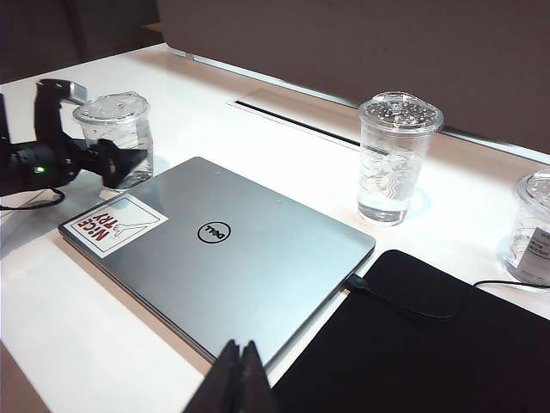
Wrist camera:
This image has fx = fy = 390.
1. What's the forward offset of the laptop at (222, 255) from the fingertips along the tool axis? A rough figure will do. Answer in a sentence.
The along-axis distance from the fingertips to the laptop at (222, 255) works out to 28 cm.
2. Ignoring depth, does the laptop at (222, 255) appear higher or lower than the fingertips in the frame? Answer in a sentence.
The laptop at (222, 255) is higher in the frame.
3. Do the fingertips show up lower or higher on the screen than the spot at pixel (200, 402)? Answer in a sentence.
The fingertips are higher in the shot.
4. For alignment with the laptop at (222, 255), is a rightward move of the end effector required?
no
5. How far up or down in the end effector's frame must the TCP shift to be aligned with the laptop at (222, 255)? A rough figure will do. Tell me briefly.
Go 20 cm down.
